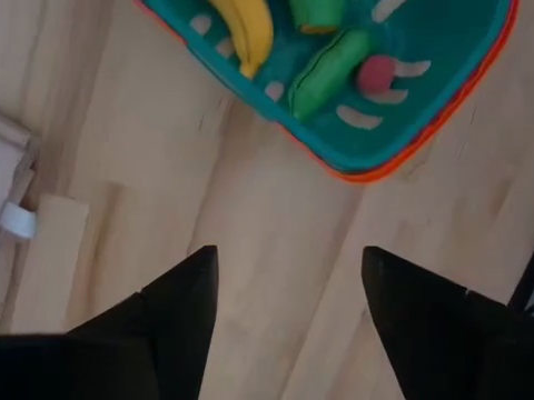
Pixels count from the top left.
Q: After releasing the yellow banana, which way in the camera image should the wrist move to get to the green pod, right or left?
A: Right.
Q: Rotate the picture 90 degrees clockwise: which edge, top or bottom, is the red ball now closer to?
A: Bottom.
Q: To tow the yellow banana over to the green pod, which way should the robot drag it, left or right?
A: Right.
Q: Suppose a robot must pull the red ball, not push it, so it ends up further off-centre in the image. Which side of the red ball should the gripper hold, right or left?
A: Right.
